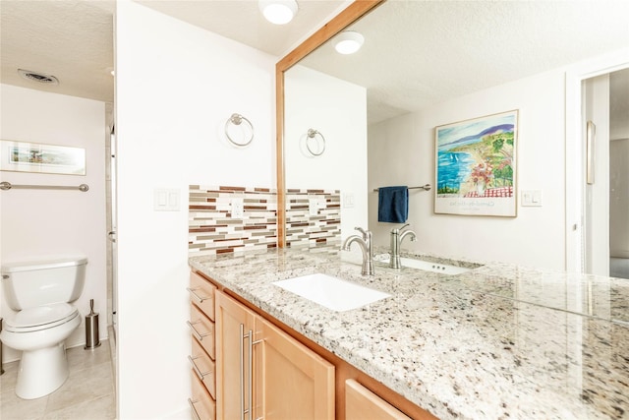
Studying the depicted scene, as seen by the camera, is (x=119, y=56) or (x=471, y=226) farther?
(x=119, y=56)

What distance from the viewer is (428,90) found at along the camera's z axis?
101 cm

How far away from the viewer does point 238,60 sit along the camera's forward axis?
1.69 meters

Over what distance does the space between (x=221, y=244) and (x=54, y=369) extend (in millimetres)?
1384

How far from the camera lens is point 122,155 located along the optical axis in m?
1.33

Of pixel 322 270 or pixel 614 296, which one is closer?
pixel 614 296

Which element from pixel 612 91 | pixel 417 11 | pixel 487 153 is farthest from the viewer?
pixel 417 11

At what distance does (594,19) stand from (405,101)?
1.70ft

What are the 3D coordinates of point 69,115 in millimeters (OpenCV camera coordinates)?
(-1991, -766, 2283)

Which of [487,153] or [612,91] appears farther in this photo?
[487,153]

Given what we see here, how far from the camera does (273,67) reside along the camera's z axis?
1839mm

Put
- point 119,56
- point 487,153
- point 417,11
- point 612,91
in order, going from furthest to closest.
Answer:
point 119,56 → point 417,11 → point 487,153 → point 612,91

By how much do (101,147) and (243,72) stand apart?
157cm

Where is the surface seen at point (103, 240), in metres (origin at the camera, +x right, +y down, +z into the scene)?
(-1.79, 0.26, 2.39)

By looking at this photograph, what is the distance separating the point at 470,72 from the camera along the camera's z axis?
2.93 feet

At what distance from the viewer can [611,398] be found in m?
0.40

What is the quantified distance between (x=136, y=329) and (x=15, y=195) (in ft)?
5.45

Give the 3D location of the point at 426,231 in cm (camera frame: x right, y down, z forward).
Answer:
(41, 8, 103)

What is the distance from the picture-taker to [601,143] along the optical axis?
26.0 inches

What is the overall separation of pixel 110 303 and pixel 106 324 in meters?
0.20

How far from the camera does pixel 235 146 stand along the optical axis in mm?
1673

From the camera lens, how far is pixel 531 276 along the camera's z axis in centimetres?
81

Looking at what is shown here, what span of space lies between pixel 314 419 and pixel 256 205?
50.5 inches
